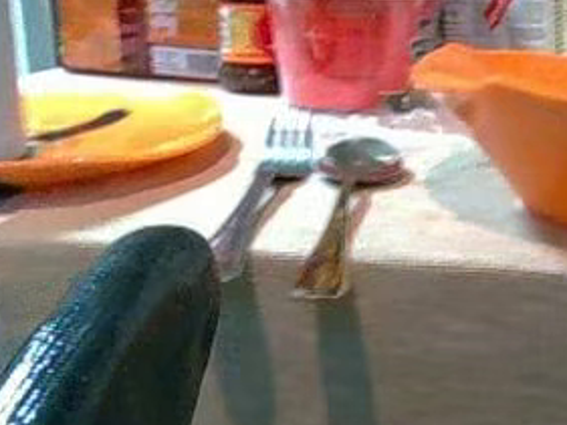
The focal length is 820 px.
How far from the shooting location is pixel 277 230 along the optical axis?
324 millimetres

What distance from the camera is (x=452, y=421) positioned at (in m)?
0.304

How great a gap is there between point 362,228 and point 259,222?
41 mm

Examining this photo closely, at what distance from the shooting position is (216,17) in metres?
0.724

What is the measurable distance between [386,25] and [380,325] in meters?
0.318

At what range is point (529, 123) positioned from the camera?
0.279 meters

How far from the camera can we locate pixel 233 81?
27.19 inches

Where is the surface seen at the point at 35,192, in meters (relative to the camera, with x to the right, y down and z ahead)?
(-0.107, -0.008, 0.377)

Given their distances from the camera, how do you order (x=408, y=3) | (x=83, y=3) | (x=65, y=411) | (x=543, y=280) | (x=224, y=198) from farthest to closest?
(x=83, y=3) → (x=408, y=3) → (x=224, y=198) → (x=543, y=280) → (x=65, y=411)

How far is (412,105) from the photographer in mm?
605

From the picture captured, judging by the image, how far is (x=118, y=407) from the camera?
7.3 cm

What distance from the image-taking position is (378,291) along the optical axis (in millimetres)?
293

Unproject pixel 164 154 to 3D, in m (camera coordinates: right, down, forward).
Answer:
(-0.053, -0.026, 0.385)

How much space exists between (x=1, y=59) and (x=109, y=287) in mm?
337

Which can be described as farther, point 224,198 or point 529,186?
point 224,198

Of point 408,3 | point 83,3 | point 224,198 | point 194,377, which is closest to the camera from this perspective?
point 194,377

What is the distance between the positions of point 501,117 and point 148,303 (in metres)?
0.229

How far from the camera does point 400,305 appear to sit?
0.959 ft

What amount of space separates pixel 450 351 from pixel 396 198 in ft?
0.311

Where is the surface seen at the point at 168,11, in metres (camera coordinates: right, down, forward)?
(-0.098, -0.174, 0.736)

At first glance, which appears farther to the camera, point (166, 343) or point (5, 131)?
point (5, 131)

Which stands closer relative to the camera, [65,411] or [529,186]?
[65,411]

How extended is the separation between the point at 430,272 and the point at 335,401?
0.218ft
